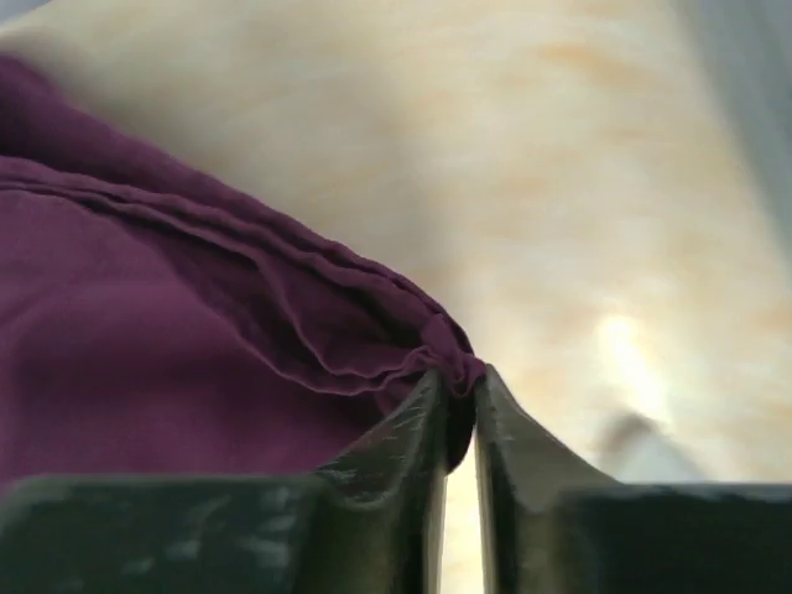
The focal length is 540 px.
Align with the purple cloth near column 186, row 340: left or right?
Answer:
left
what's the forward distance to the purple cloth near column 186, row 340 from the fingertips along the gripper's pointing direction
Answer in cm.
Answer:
6.6
